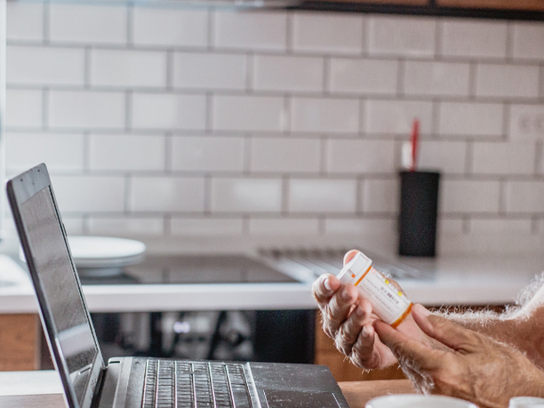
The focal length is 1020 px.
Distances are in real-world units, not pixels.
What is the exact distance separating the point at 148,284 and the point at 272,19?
93cm

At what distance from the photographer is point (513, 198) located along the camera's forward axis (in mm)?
3079

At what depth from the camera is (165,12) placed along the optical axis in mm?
2785

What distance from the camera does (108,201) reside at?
282 cm

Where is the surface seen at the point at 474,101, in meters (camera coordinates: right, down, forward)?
(0.60, -0.30, 3.01)

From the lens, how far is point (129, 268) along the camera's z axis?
98.5 inches

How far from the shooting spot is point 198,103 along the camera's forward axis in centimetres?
283

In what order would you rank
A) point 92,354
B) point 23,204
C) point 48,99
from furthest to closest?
point 48,99 → point 92,354 → point 23,204

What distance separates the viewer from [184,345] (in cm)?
227

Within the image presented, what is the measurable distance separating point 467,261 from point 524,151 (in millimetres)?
462

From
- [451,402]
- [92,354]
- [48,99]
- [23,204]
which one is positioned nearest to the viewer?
[451,402]

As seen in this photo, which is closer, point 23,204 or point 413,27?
point 23,204

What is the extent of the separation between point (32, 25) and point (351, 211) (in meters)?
1.03

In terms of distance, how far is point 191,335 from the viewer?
227 centimetres

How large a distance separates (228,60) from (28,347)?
3.40 feet

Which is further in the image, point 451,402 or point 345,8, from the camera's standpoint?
point 345,8

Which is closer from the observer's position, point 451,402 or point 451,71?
point 451,402

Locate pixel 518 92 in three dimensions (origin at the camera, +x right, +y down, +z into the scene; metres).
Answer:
(0.74, -0.34, 3.03)

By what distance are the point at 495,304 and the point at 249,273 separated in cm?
59

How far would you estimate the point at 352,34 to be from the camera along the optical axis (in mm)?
2896

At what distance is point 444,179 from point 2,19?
1328 millimetres

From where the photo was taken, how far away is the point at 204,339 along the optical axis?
228 centimetres

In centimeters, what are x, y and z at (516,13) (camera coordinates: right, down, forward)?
(66, -51, 273)
